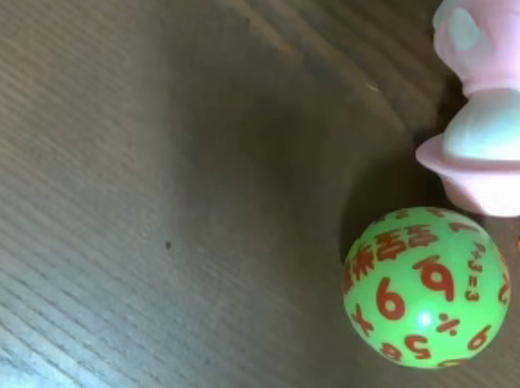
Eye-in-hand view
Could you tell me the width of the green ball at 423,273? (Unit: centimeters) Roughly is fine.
6 centimeters.
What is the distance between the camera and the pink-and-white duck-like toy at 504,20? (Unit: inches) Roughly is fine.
9 inches.
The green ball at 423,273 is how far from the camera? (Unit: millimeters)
211 millimeters.
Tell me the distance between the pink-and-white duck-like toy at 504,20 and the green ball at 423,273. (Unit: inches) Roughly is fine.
4 inches.
